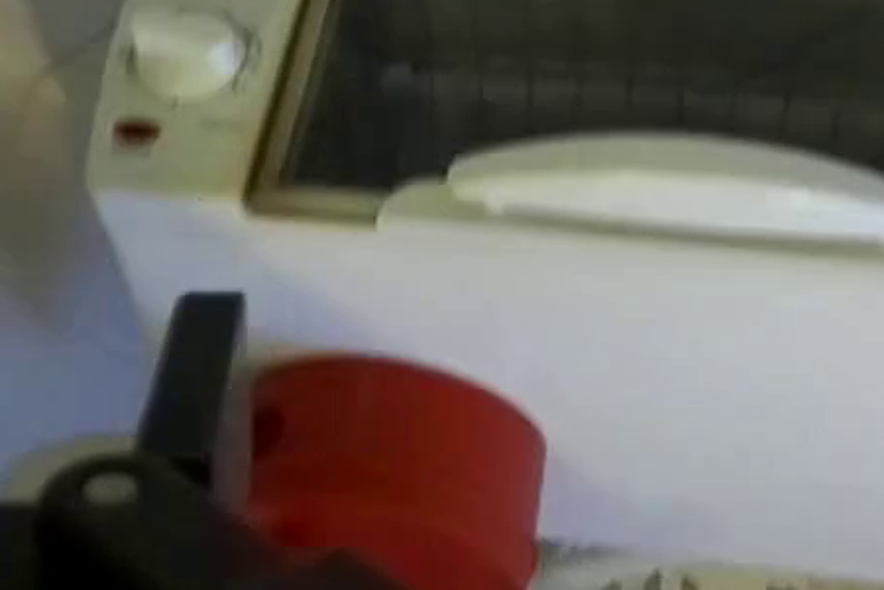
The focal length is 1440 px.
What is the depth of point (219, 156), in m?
0.464
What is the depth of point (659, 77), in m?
0.518
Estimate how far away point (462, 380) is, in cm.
51.9
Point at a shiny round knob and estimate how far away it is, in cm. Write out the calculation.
Position in the image: (187, 42)
Endpoints: (130, 56), (246, 56)
Apparent size = 246 - 130 = 116 px
Physical size ≈ 3.9 cm
Distance = focal length * physical size / apparent size = 1440 * 3.9 / 116 = 48.4 cm
